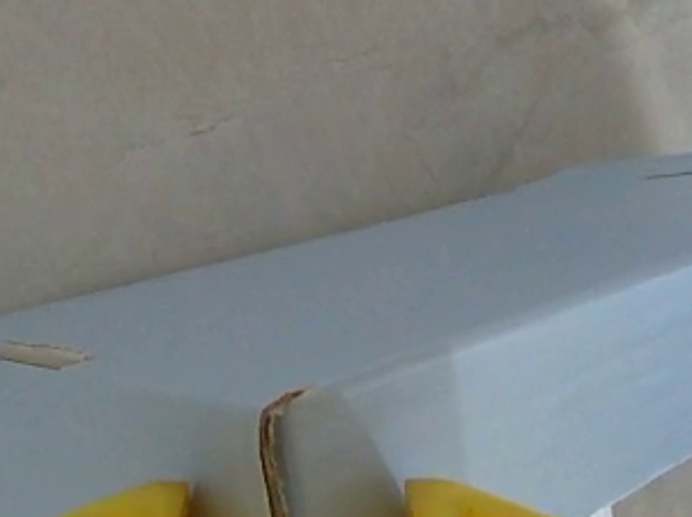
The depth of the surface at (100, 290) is 8.4 inches.
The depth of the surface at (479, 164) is 12.4 inches.
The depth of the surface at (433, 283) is 5.5 inches.
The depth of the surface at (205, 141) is 9.2 inches.
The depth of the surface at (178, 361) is 4.3 inches.
